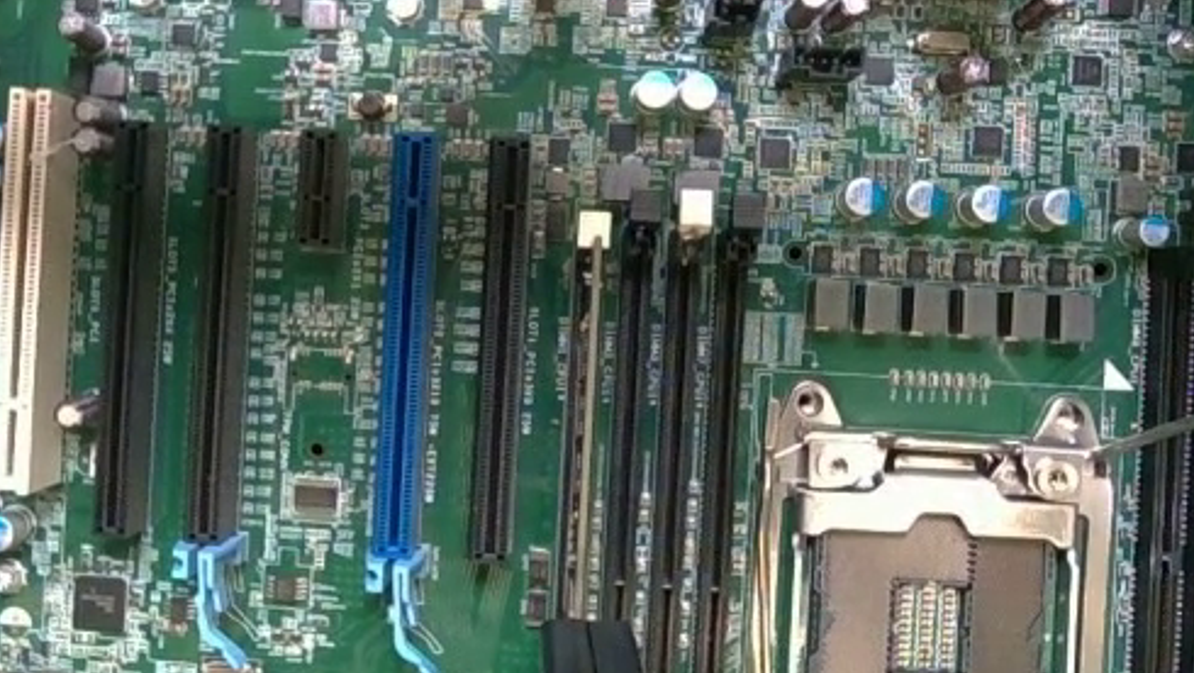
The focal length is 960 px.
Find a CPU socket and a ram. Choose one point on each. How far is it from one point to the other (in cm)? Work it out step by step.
CPU socket: at (934, 605), depth ≈ 20.7 cm
Ram: at (586, 401), depth ≈ 20.9 cm
Gap across the image ≈ 8.8 cm
Depth gap = 20.9 - 20.7 = 0.2 cm
Total distance = sqrt(gap across the image^2 + depth gap^2) = sqrt(8.8^2 + 0.2^2) = 8.8 cm
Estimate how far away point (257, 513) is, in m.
0.214
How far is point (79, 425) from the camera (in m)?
0.214
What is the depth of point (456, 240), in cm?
21.4
